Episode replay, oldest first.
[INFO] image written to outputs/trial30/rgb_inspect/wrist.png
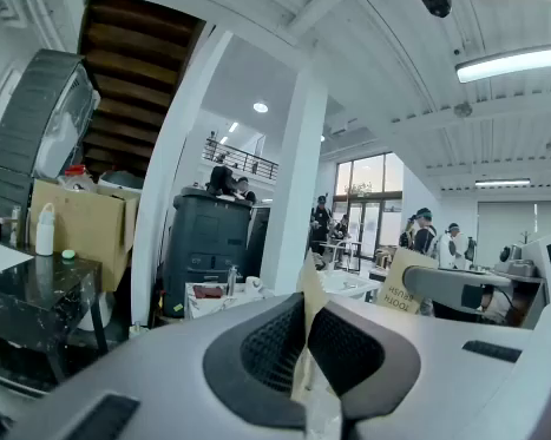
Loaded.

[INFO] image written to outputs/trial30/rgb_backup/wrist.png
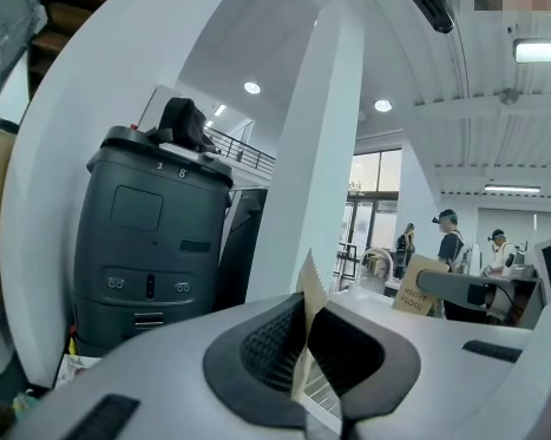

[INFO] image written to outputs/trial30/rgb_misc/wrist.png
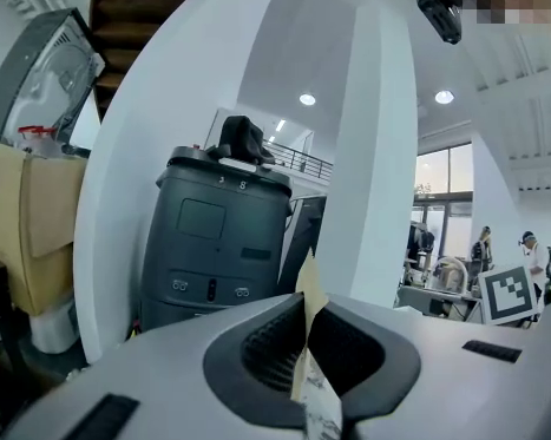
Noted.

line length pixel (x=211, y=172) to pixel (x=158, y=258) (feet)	1.2
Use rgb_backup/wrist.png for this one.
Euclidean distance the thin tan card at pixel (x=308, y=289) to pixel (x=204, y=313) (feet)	2.5
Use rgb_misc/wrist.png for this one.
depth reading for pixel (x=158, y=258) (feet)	2.0
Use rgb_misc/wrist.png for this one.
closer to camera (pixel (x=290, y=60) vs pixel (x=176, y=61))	pixel (x=176, y=61)
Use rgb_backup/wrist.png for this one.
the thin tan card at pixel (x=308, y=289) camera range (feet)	0.3
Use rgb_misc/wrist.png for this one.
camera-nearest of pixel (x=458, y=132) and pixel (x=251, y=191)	pixel (x=251, y=191)
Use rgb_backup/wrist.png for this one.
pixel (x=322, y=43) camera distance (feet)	2.1
